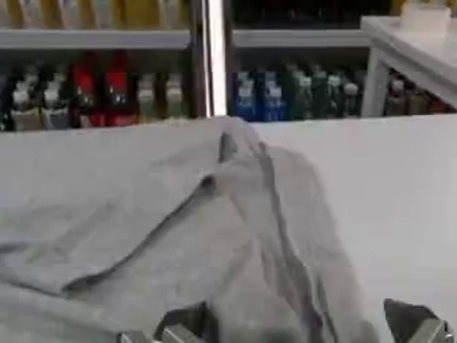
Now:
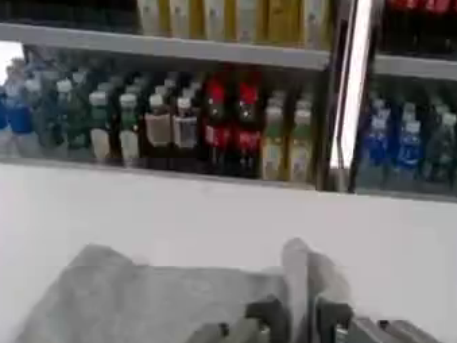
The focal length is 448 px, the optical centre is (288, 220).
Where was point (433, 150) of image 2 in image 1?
[296, 110]
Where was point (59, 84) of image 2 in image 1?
out of view
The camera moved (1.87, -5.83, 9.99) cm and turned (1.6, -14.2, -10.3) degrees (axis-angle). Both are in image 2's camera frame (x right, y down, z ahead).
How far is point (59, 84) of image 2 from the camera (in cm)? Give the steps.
In image 1: out of view, so can't triangulate
Depth ~ 104.1 cm
